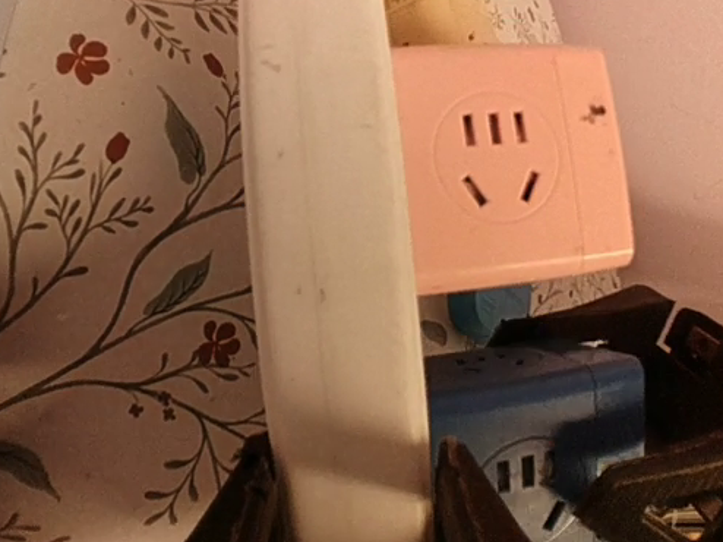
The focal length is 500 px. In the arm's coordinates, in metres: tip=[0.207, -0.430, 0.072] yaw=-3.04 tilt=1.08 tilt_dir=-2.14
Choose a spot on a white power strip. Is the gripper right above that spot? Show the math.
White power strip: at (325, 233)
Where the gripper would land: (359, 463)
Gap right in the picture ≈ -0.020 m
Gap up in the picture ≈ 0.044 m
Picture right, in the arm's axes = (cos(yaw), sin(yaw)) = (cos(-3.04), sin(-3.04)) = (-0.995, -0.101)
Picture up, in the arm's axes = (-sin(yaw), cos(yaw)) = (0.101, -0.995)
Move = gap right × picture right + gap up × picture up = -0.020 × (-0.995, -0.101) + 0.044 × (0.101, -0.995) = (0.024, -0.042) m
Target = tip + move = (0.207, -0.430) + (0.024, -0.042) = (0.231, -0.472) m
Length of the move = √(0.024² + (-0.042)²) = 0.048 m
Lined up (within 0.02 m)? 0.048 ≥ 0.02, so no
